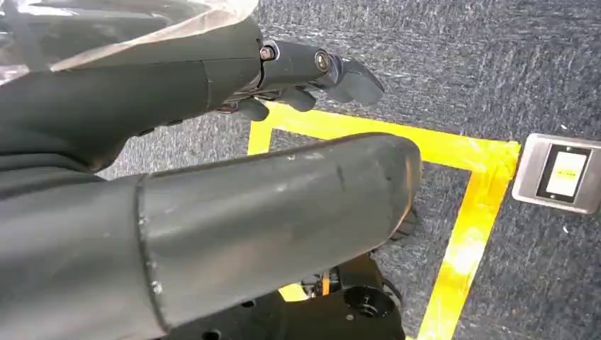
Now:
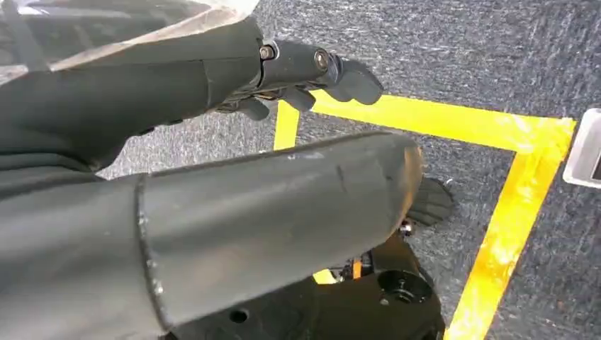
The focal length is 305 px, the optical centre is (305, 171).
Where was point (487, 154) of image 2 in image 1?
[447, 173]
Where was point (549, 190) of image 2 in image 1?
[501, 207]
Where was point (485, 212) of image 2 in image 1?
[446, 227]
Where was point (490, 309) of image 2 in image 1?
[453, 319]
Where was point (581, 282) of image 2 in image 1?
[531, 290]
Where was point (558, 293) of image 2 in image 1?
[512, 302]
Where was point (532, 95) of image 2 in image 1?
[483, 120]
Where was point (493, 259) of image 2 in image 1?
[454, 271]
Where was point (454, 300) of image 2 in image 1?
[420, 312]
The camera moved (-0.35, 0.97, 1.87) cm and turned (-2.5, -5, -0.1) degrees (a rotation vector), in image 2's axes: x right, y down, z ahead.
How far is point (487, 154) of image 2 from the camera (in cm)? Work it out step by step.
In image 1: (447, 173)
Lens distortion: small
Corrected for the turn = (447, 173) rotated by (2.5, 5, 0.1) degrees = (481, 160)
Parallax in x = 481 − 487 = -6 px, too small to triangulate
Depth by eye ≈ 55.0 cm
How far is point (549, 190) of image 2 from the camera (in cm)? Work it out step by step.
In image 1: (501, 207)
Lens distortion: small
Corrected for the turn = (501, 207) rotated by (2.5, 5, 0.1) degrees = (540, 196)
Parallax in x = 540 − 549 = -9 px, too small to triangulate
Depth by eye ≈ 51.3 cm
